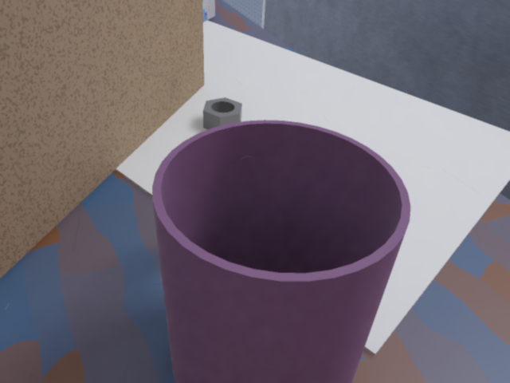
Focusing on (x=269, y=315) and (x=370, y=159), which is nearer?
(x=269, y=315)

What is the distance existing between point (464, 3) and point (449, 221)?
0.547 m

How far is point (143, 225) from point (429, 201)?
20.4cm

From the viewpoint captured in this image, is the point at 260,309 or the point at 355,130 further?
the point at 355,130

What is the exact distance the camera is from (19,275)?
0.842 feet

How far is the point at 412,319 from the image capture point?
9.72 inches

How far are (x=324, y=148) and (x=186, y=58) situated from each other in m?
0.251

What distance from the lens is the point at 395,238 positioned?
141 millimetres

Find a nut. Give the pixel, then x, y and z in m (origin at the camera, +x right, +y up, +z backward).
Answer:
(221, 118), at (-0.028, 0.061, -0.375)

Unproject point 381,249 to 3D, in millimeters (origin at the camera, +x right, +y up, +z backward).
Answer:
(39, -18, -137)

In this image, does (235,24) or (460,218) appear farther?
(235,24)

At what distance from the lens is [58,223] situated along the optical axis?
0.289 meters

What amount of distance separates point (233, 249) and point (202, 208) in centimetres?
4.1

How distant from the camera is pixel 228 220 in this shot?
0.222 metres

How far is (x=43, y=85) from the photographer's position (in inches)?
9.73

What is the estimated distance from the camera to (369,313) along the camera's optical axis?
155mm

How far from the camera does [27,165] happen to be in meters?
0.251

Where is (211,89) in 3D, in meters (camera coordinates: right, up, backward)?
(-0.044, 0.102, -0.452)
